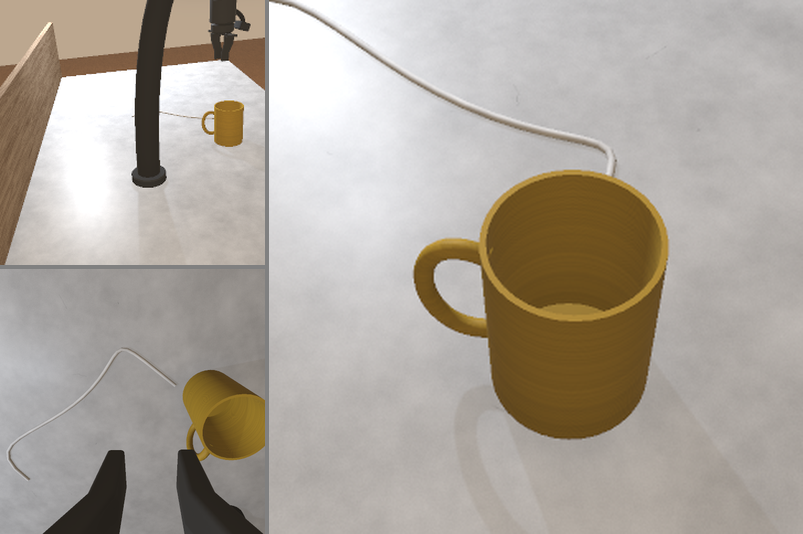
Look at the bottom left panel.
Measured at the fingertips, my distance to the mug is 23 cm.
